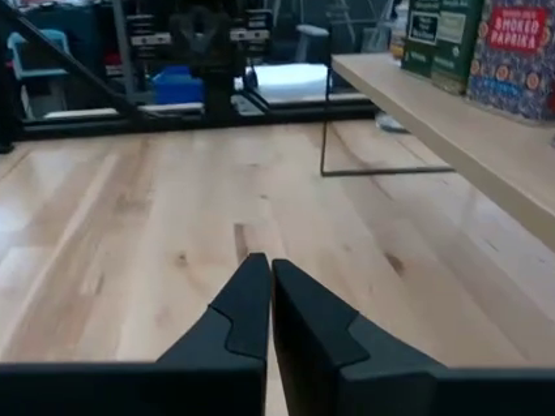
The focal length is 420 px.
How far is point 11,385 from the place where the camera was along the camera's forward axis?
32 millimetres

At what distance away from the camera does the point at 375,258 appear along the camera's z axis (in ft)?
1.280

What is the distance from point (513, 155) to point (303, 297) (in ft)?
0.564

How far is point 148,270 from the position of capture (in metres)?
0.368

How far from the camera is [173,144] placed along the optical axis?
2.157ft

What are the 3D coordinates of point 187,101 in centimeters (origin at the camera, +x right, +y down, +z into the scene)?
(-47.0, -55.5, 214.5)

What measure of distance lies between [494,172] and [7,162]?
2.118 feet

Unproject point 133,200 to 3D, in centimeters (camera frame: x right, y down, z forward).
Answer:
(-17.2, -0.9, 48.8)

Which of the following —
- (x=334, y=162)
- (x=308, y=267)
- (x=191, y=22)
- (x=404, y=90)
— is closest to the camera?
(x=404, y=90)

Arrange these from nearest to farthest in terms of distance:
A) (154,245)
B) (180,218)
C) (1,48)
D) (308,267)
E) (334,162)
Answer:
1. (308,267)
2. (154,245)
3. (180,218)
4. (334,162)
5. (1,48)

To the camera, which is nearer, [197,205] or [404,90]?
[404,90]

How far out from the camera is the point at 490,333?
12.26 inches

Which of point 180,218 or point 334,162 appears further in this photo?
point 334,162

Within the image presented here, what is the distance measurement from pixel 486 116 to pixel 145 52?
41.3cm

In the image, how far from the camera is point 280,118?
0.742m

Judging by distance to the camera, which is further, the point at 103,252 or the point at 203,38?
the point at 203,38

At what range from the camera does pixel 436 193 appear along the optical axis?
1.655 feet

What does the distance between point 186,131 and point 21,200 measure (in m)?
0.304

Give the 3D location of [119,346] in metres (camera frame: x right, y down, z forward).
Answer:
(-0.112, 0.098, 0.289)

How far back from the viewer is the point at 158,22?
0.506 meters

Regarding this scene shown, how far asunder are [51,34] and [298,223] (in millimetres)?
2426

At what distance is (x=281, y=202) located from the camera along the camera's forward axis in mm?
483

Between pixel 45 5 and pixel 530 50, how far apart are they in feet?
8.751
